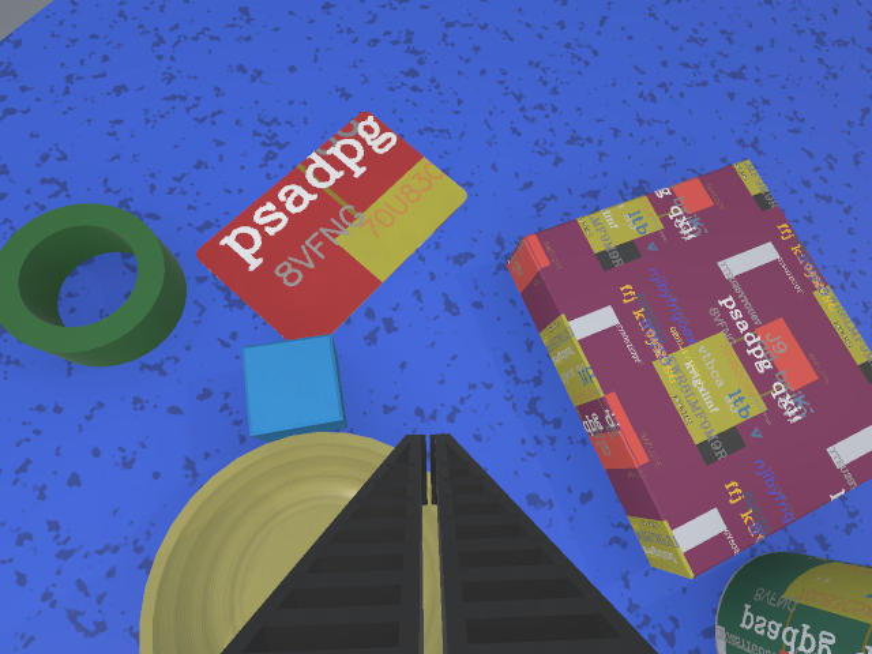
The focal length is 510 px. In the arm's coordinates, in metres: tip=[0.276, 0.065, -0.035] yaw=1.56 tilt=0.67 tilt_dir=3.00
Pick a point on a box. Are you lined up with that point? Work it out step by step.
Box: pixel (703, 363)
Going straight down, the gripper lands at: (410, 456)
Gap right in the picture ≈ 0.092 m
Gap up in the picture ≈ 0.026 m
Picture right, in the arm's axes = (cos(yaw), sin(yaw)) = (cos(1.56), sin(1.56)) = (0.011, 1.000)
Picture up, in the arm's axes = (-sin(yaw), cos(yaw)) = (-1.000, 0.011)
Move = gap right × picture right + gap up × picture up = 0.092 × (0.011, 1.000) + 0.026 × (-1.000, 0.011) = (-0.025, 0.092) m
New position = tip + move = (0.276, 0.065) + (-0.025, 0.092) = (0.251, 0.157) m
Distance to move = √((-0.025)² + 0.092²) = 0.095 m
Lined up (within 0.02 m)? 0.095 ≥ 0.02, so no
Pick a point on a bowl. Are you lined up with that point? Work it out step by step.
Bowl: pixel (263, 540)
Going straight down, the gripper lands at: (410, 456)
Gap right in the picture ≈ -0.043 m
Gap up in the picture ≈ -0.022 m
Picture right, in the arm's axes = (cos(yaw), sin(yaw)) = (cos(1.56), sin(1.56)) = (0.011, 1.000)
Picture up, in the arm's axes = (-sin(yaw), cos(yaw)) = (-1.000, 0.011)
Move = gap right × picture right + gap up × picture up = -0.043 × (0.011, 1.000) + (-0.022) × (-1.000, 0.011) = (0.022, -0.043) m
New position = tip + move = (0.276, 0.065) + (0.022, -0.043) = (0.298, 0.022) m
Distance to move = √(0.022² + (-0.043)²) = 0.048 m
Lined up (within 0.02 m)? 0.048 ≥ 0.02, so no
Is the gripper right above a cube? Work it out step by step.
Cube: pixel (293, 387)
Going straight down, the gripper lands at: (410, 456)
Gap right in the picture ≈ -0.033 m
Gap up in the picture ≈ 0.019 m
Picture right, in the arm's axes = (cos(yaw), sin(yaw)) = (cos(1.56), sin(1.56)) = (0.011, 1.000)
Picture up, in the arm's axes = (-sin(yaw), cos(yaw)) = (-1.000, 0.011)
Move = gap right × picture right + gap up × picture up = -0.033 × (0.011, 1.000) + 0.019 × (-1.000, 0.011) = (-0.019, -0.033) m
New position = tip + move = (0.276, 0.065) + (-0.019, -0.033) = (0.257, 0.032) m
Distance to move = √((-0.019)² + (-0.033)²) = 0.038 m
Lined up (within 0.02 m)? 0.038 ≥ 0.02, so no
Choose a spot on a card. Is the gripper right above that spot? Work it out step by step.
Card: pixel (333, 229)
Going straight down, the gripper lands at: (410, 456)
Gap right in the picture ≈ -0.026 m
Gap up in the picture ≈ 0.080 m
Picture right, in the arm's axes = (cos(yaw), sin(yaw)) = (cos(1.56), sin(1.56)) = (0.011, 1.000)
Picture up, in the arm's axes = (-sin(yaw), cos(yaw)) = (-1.000, 0.011)
Move = gap right × picture right + gap up × picture up = -0.026 × (0.011, 1.000) + 0.080 × (-1.000, 0.011) = (-0.080, -0.025) m
New position = tip + move = (0.276, 0.065) + (-0.080, -0.025) = (0.196, 0.040) m
Distance to move = √((-0.080)² + (-0.025)²) = 0.084 m
Lined up (within 0.02 m)? 0.084 ≥ 0.02, so no
